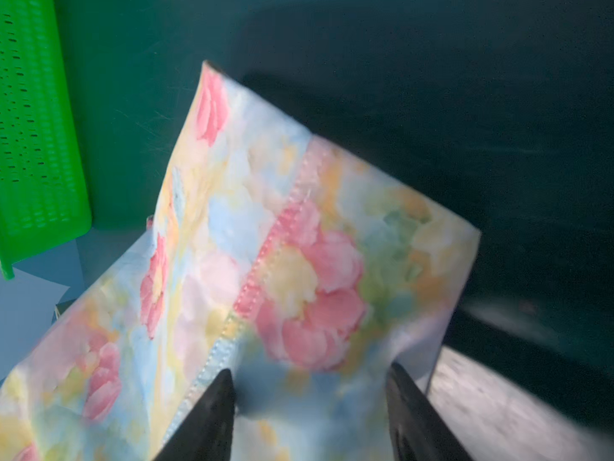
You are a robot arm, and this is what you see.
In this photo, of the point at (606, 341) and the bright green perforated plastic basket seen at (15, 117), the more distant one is the bright green perforated plastic basket seen at (15, 117).
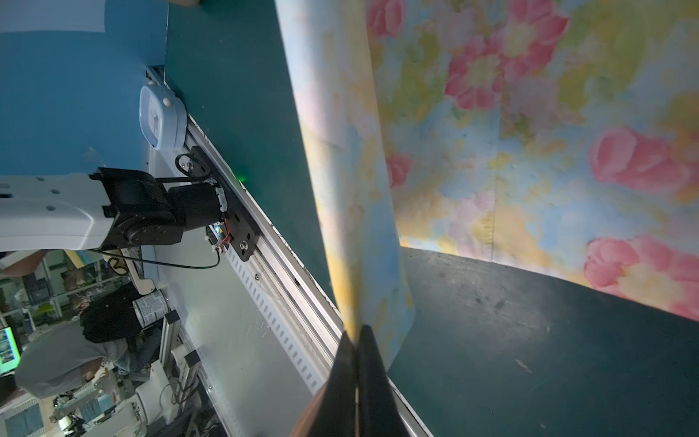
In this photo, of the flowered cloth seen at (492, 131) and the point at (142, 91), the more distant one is the point at (142, 91).
